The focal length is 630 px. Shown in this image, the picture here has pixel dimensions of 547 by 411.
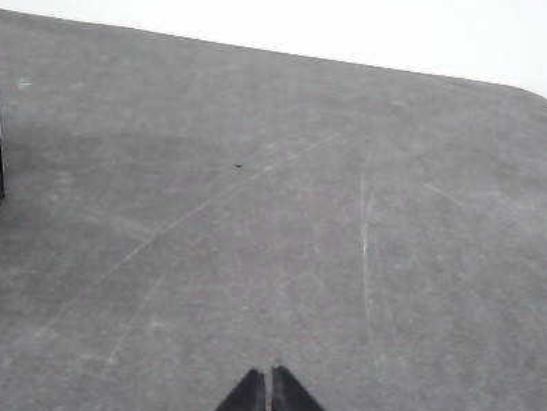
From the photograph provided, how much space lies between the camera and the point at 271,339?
0.304m

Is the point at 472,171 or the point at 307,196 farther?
the point at 472,171

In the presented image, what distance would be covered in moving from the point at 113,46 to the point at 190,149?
0.224 metres

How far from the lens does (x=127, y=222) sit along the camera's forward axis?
36.9cm

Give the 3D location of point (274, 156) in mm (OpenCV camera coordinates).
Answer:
(1, -38, 482)

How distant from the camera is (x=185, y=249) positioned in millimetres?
357

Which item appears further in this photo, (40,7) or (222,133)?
(40,7)

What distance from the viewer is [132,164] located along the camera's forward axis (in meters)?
0.431

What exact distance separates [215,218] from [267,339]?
0.360 feet

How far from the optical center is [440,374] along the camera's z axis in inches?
12.00

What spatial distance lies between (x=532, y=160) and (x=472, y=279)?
233 mm

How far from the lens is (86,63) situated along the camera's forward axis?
22.77 inches

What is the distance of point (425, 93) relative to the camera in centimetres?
68.7

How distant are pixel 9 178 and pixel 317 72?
0.383m

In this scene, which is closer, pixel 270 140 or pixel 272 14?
pixel 270 140

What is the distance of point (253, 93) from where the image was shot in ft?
1.943

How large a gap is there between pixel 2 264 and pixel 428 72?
561 millimetres

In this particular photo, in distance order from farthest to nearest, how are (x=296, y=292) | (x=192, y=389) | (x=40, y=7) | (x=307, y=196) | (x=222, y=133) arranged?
1. (x=40, y=7)
2. (x=222, y=133)
3. (x=307, y=196)
4. (x=296, y=292)
5. (x=192, y=389)

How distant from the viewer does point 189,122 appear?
0.508 m

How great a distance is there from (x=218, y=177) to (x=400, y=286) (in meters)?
0.150

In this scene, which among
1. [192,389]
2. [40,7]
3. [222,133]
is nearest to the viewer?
[192,389]

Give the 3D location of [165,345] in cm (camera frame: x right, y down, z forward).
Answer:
(-5.0, 6.5, 28.8)

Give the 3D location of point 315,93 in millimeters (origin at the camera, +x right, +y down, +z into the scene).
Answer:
(41, -109, 623)
